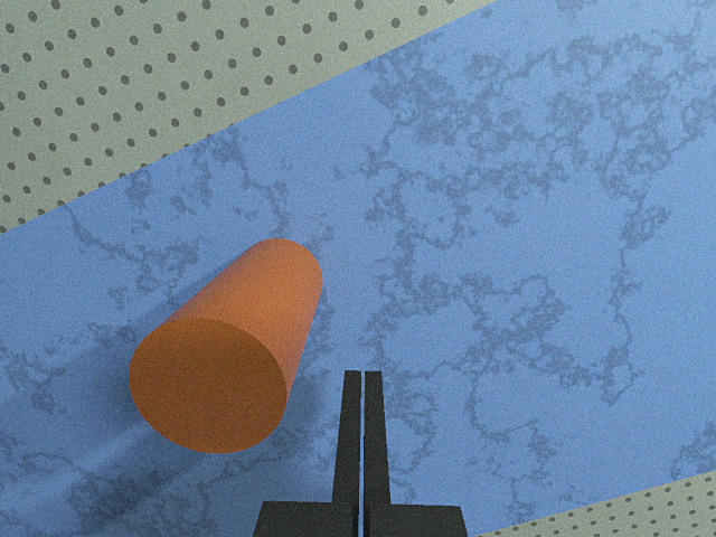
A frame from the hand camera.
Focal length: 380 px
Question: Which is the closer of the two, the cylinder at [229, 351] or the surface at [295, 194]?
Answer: The cylinder at [229, 351].

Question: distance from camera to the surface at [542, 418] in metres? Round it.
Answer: Around 0.18 metres.

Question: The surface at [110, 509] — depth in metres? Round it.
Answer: Around 0.20 metres.

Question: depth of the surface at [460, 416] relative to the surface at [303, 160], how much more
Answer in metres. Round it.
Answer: Around 0.03 metres.

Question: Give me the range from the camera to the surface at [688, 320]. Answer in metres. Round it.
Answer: Around 0.16 metres.

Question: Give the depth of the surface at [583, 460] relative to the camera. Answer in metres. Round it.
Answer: Around 0.19 metres.

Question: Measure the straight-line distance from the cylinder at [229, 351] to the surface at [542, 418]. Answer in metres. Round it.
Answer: Around 0.16 metres.

